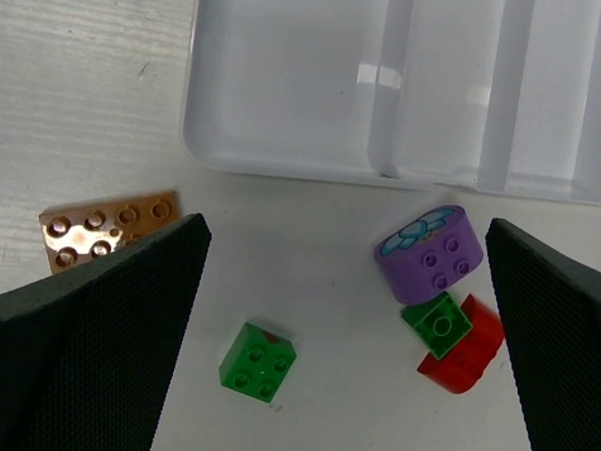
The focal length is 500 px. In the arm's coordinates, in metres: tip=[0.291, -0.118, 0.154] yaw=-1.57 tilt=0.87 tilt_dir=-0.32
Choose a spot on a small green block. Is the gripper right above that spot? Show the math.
Small green block: pixel (258, 361)
Where the gripper would land: (268, 179)
Gap right in the image ≈ -0.009 m
Gap up in the image ≈ -0.099 m
Image right, in the arm's axes = (cos(yaw), sin(yaw)) = (cos(-1.57), sin(-1.57)) = (0.001, -1.000)
Image up, in the arm's axes = (-sin(yaw), cos(yaw)) = (1.000, 0.001)
Move = gap right × image right + gap up × image up = -0.009 × (0.001, -1.000) + (-0.099) × (1.000, 0.001) = (-0.099, 0.009) m
Goal = tip + move = (0.291, -0.118) + (-0.099, 0.009) = (0.192, -0.109) m
Length of the move = √((-0.099)² + 0.009²) = 0.099 m
Lined up (within 0.02 m)? 0.099 ≥ 0.02, so no
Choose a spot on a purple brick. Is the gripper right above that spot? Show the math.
Purple brick: pixel (426, 257)
Where the gripper would land: (268, 179)
Gap right in the image ≈ 0.082 m
Gap up in the image ≈ -0.042 m
Image right, in the arm's axes = (cos(yaw), sin(yaw)) = (cos(-1.57), sin(-1.57)) = (0.001, -1.000)
Image up, in the arm's axes = (-sin(yaw), cos(yaw)) = (1.000, 0.001)
Move = gap right × image right + gap up × image up = 0.082 × (0.001, -1.000) + (-0.042) × (1.000, 0.001) = (-0.042, -0.082) m
Goal = tip + move = (0.291, -0.118) + (-0.042, -0.082) = (0.249, -0.200) m
Length of the move = √((-0.042)² + (-0.082)²) = 0.092 m
Lined up (within 0.02 m)? 0.092 ≥ 0.02, so no
